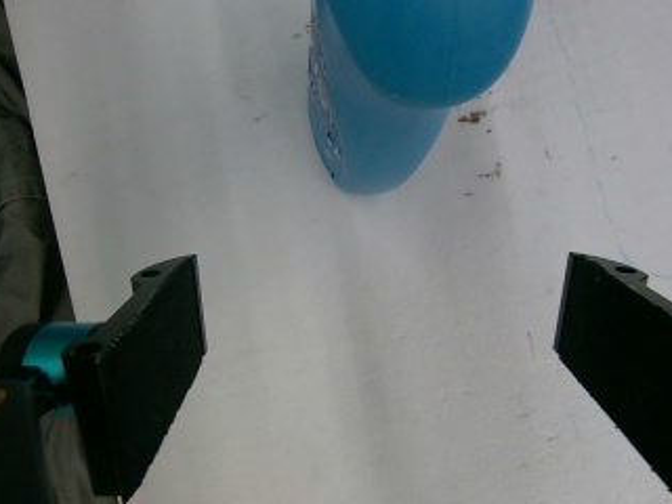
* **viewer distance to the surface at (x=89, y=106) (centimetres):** 25.2
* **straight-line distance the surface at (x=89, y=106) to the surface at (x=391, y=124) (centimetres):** 19.5
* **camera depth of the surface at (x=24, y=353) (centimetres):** 7.4
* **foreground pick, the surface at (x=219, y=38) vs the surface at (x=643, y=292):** surface at (x=643, y=292)
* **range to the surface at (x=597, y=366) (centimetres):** 9.0
